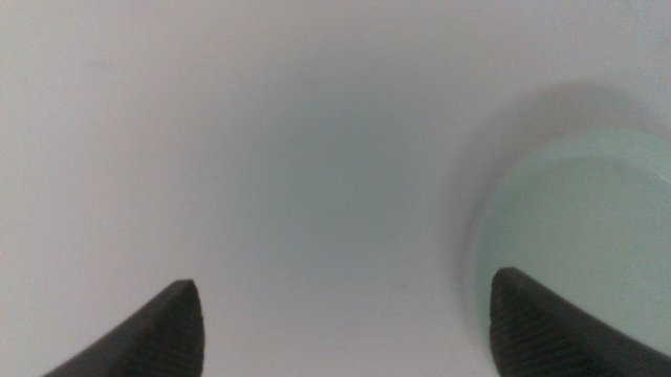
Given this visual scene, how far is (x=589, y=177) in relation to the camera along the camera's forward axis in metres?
0.315

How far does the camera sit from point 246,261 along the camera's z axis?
27.3cm

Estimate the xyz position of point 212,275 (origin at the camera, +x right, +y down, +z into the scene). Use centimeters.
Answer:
(-7.3, 4.8, 26.9)

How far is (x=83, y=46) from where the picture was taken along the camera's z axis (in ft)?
0.891

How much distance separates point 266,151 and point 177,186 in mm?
54

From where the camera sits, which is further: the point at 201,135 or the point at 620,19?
the point at 620,19

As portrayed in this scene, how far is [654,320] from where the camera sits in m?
0.311

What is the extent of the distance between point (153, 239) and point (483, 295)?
7.78 inches

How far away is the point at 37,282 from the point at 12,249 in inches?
0.87

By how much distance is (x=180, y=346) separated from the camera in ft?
0.335

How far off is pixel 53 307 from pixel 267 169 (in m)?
0.137

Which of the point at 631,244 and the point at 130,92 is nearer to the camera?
the point at 130,92

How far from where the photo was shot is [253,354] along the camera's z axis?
10.59 inches

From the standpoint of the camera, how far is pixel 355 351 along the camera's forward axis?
0.278 metres

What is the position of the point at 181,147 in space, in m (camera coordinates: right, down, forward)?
(-0.091, -0.025, 0.274)

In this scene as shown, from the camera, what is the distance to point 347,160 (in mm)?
287

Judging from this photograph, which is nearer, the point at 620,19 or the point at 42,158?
the point at 42,158

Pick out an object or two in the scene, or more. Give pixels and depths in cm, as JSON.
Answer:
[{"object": "mint green bowl", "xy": [587, 230], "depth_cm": 31.0}]
